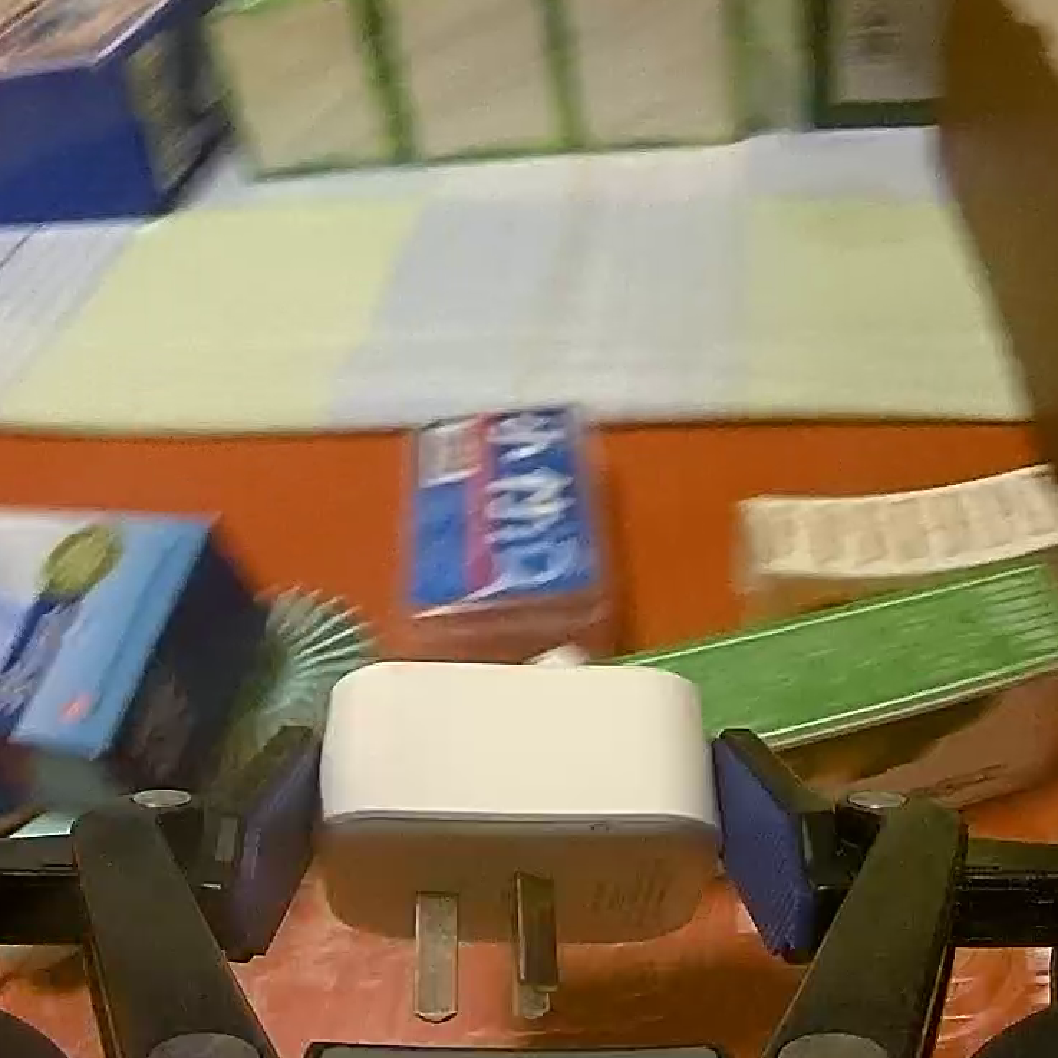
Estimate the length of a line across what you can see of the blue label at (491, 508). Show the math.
Actual size: about 4.8 cm
Endpoints: (412, 517), (585, 499)
Size in pixels = sqrt((585 - 412)^2 + (517 - 499)^2) = 174 px
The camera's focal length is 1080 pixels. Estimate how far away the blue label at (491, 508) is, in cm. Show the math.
Distance from the camera = focal length * actual size / size in pixels = 1080 * 4.8 / 174 = 29.8 cm
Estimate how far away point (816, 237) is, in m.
0.426
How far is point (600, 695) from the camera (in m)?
0.130
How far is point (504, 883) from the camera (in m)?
0.125
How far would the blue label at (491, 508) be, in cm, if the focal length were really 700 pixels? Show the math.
Distance from the camera = focal length * actual size / size in pixels = 700 * 4.8 / 174 = 19.3 cm
